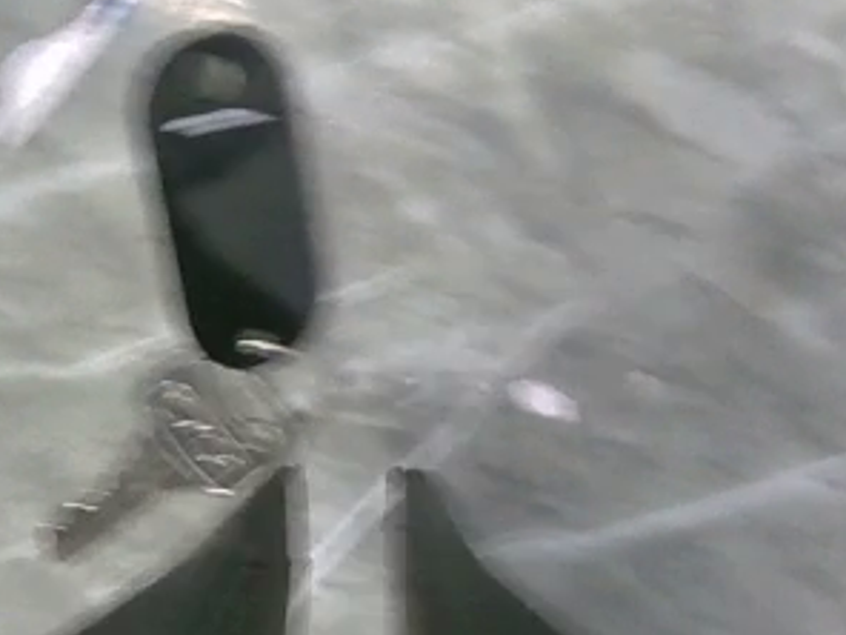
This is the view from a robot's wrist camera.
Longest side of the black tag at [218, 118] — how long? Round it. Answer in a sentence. Lengthwise, the black tag at [218, 118] comes in at around 5 cm.
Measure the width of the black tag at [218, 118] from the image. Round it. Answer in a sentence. The width of the black tag at [218, 118] is 2 cm.
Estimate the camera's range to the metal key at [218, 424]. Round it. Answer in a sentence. The range from the camera to the metal key at [218, 424] is 18 cm.
